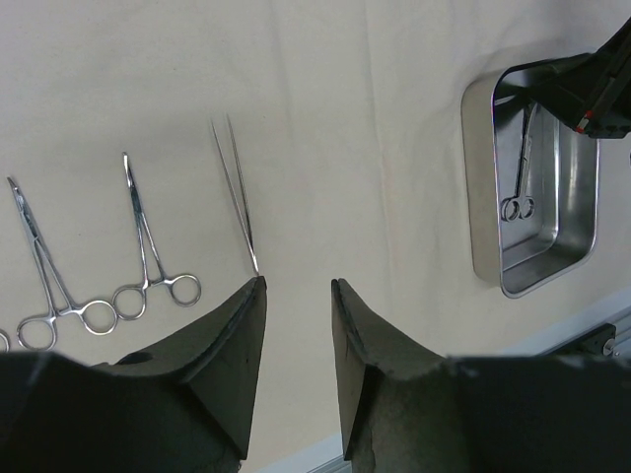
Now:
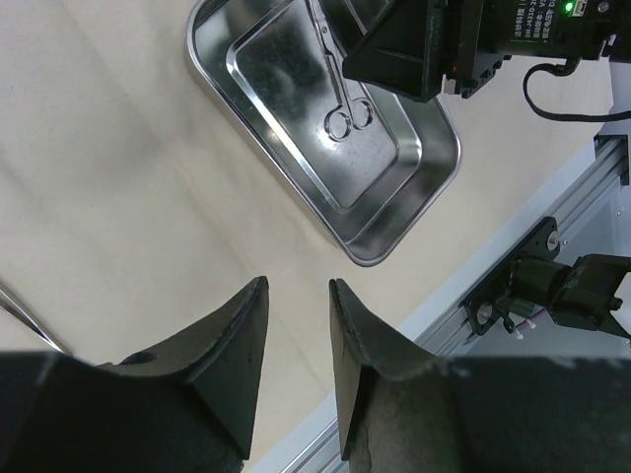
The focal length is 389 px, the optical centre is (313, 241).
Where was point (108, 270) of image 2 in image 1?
[309, 218]
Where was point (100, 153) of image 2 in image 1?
[343, 132]
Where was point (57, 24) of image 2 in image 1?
[359, 39]
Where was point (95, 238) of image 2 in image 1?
[312, 191]
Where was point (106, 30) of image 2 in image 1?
[383, 53]
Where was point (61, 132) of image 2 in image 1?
[328, 108]
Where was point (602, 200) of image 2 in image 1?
out of view
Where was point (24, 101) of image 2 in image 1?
[318, 79]
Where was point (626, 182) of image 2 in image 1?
out of view
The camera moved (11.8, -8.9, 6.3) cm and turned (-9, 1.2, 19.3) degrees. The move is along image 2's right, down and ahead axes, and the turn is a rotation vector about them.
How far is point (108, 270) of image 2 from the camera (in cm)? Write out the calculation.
Same point in image 1: (309, 218)
Lens distortion: small
Without the rotation = (309, 218) rotated by (9, -1.2, -19.3) degrees = (283, 161)
Parallax in x = 283 - 108 = 175 px
Pixels from centre = 283 - 313 = -30 px
Depth = (focal length * move right - pixels from centre * move ahead) / parallax = (389 * 11.8 - (-30) * 6.3) / 175 = (4590.2 - (-189)) / 175 = 4779.2 / 175 = 27.3 cm
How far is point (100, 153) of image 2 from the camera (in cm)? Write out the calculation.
Same point in image 1: (343, 132)
Lens distortion: small
Without the rotation = (343, 132) rotated by (9, -1.2, -19.3) degrees = (286, 61)
Parallax in x = 286 - 100 = 186 px
Pixels from centre = 286 - 313 = -27 px
Depth = (focal length * move right - pixels from centre * move ahead) / parallax = (389 * 11.8 - (-27) * 6.3) / 186 = (4590.2 - (-170.1)) / 186 = 4760.3 / 186 = 25.6 cm
